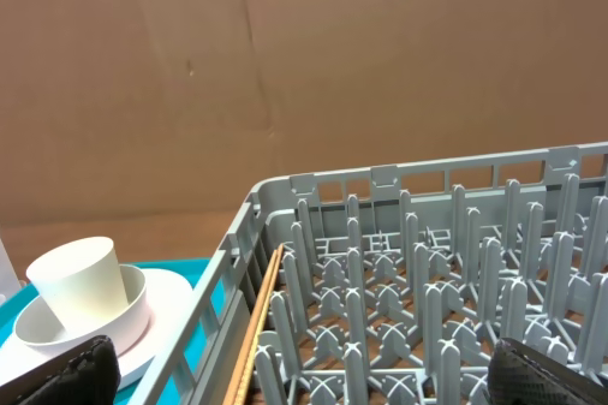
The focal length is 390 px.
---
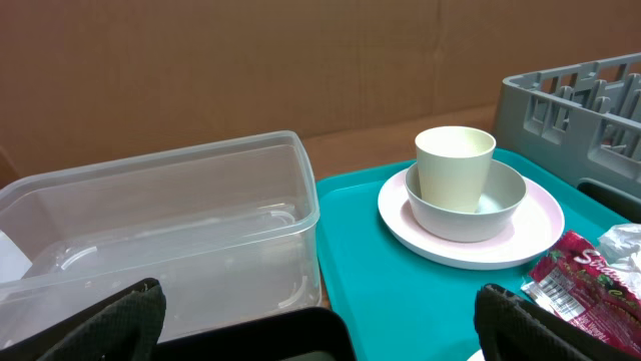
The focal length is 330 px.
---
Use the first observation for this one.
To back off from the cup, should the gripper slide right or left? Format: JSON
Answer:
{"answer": "right"}
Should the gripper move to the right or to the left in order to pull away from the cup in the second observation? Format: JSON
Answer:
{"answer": "left"}
